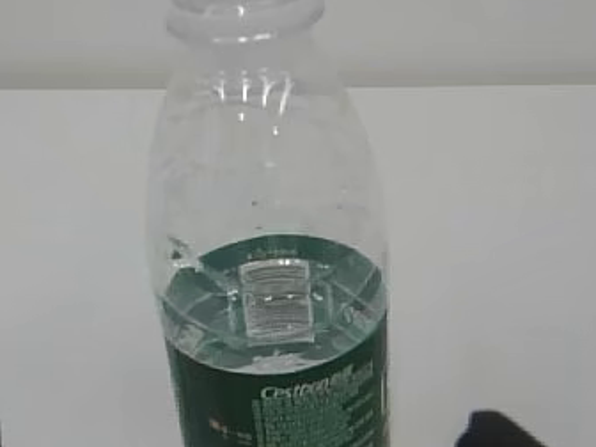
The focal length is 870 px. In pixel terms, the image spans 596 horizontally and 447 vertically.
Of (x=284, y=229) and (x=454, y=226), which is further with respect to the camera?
(x=454, y=226)

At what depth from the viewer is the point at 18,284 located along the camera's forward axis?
36.8 centimetres

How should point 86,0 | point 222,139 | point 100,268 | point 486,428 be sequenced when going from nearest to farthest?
point 486,428, point 222,139, point 100,268, point 86,0

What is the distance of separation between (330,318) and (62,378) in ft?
0.505

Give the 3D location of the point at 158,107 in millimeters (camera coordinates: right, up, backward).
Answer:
(-79, 66, -494)

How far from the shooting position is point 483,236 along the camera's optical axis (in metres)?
0.380

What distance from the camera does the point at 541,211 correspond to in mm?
393

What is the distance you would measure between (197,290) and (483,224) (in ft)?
0.704

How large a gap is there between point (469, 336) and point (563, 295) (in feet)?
0.145

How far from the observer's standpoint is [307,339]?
0.203 m

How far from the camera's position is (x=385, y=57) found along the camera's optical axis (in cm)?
49.4

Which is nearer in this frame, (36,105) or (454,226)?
(454,226)

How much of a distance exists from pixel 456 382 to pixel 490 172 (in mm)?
142

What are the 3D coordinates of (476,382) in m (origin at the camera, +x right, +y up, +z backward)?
(0.062, -0.056, -0.310)

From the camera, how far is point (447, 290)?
1.157 ft

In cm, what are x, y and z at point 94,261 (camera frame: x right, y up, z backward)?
(-9.0, -1.7, -37.8)

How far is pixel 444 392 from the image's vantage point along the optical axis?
0.306 metres

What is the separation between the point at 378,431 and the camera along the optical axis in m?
0.235

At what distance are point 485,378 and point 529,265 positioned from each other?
0.070 meters

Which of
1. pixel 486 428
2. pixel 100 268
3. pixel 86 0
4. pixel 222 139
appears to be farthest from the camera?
pixel 86 0

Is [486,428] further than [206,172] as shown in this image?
No

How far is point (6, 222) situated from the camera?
0.406 m

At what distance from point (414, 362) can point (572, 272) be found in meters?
0.083
